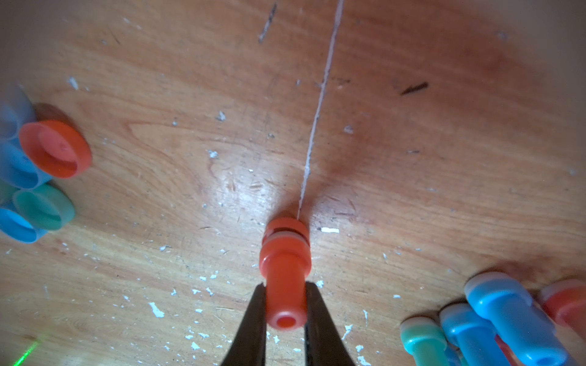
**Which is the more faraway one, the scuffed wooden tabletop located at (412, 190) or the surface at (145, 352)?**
the surface at (145, 352)

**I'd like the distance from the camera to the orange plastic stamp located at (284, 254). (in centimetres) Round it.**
10 centimetres

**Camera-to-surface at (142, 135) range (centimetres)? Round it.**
10 centimetres

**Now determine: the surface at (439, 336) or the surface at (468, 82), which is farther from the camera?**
the surface at (439, 336)

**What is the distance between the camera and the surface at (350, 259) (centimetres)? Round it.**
12 centimetres

